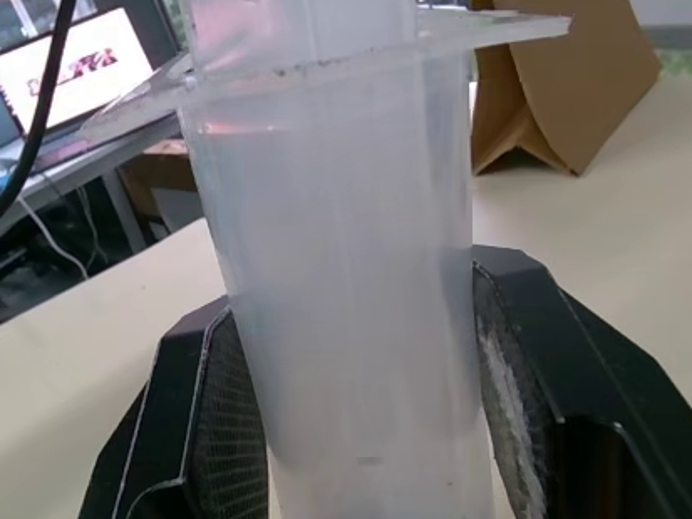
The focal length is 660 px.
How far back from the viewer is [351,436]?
8.7 cm

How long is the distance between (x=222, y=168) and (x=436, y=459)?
0.157ft

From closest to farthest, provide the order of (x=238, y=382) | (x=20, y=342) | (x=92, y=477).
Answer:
1. (x=92, y=477)
2. (x=238, y=382)
3. (x=20, y=342)

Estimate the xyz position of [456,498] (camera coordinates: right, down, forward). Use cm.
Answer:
(1.5, 3.4, 9.3)

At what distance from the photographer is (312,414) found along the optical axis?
0.283ft

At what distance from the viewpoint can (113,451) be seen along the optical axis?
0.213 feet

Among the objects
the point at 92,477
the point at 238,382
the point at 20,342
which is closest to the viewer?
the point at 92,477

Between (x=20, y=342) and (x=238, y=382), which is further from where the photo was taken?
(x=20, y=342)

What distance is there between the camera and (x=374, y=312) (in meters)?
0.081

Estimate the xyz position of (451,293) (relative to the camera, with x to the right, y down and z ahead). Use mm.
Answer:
(13, 4, 85)

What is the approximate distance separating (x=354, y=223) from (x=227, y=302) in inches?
0.90

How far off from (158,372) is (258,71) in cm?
3.6

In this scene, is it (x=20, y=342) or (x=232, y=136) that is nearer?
(x=232, y=136)

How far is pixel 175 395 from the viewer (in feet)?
0.228

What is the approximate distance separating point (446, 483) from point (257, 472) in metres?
0.027

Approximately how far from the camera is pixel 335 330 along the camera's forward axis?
0.082m

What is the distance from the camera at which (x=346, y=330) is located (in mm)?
82

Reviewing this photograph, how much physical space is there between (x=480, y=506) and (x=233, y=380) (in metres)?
0.043

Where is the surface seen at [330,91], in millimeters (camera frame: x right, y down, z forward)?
(-2, -19, 73)

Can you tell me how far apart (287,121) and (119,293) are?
50.7 cm

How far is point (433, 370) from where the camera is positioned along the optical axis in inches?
3.37

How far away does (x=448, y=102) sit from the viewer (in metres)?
0.079
